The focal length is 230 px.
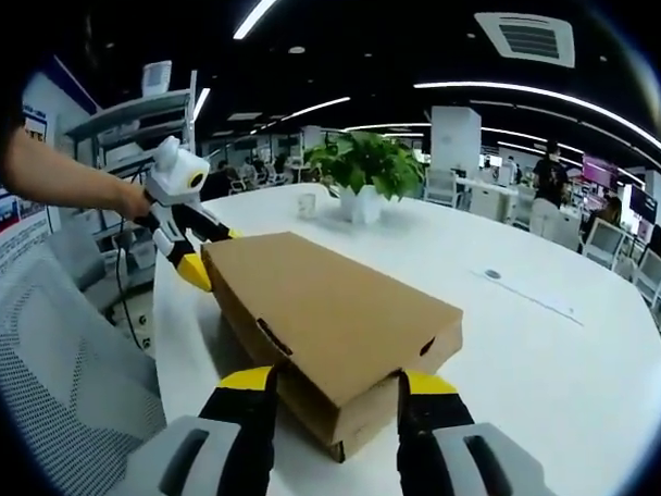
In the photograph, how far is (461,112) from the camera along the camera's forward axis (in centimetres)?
410.8

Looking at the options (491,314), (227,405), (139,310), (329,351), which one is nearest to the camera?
(227,405)

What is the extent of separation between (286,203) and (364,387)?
3.518 ft

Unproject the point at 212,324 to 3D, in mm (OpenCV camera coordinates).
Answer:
(-180, 113, 302)

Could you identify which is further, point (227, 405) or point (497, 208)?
point (497, 208)

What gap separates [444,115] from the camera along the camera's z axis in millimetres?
4404

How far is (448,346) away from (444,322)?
0.02m

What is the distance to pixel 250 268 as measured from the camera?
0.19m

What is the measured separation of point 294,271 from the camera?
19.2cm

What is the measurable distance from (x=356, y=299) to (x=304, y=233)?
0.52 metres

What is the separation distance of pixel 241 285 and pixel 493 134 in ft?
23.39

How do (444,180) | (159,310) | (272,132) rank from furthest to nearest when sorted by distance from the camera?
1. (272,132)
2. (444,180)
3. (159,310)

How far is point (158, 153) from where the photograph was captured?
208 mm

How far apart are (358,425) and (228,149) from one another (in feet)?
22.30

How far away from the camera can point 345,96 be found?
14.770ft

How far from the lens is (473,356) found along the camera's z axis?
0.747 ft

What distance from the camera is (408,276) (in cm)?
42.1

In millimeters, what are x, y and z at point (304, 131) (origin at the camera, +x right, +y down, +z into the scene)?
(-714, -3253, 5779)

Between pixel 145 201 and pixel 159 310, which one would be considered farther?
pixel 159 310

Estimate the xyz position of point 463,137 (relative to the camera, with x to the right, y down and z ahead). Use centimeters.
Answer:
(308.7, -265.7, 430.4)

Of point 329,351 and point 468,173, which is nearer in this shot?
point 329,351

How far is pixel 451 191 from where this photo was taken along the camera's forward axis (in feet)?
9.44
